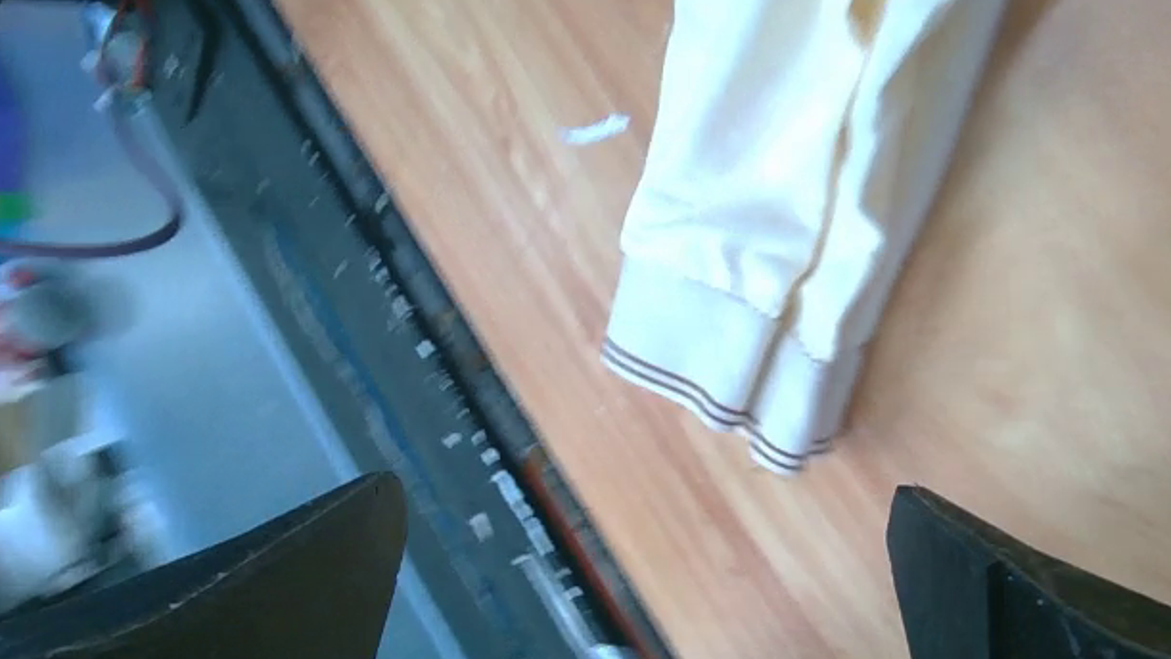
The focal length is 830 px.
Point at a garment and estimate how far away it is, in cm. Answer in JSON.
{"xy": [834, 33], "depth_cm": 19.6}
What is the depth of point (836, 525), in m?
0.257
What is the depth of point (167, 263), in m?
0.543
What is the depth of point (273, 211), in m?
0.430
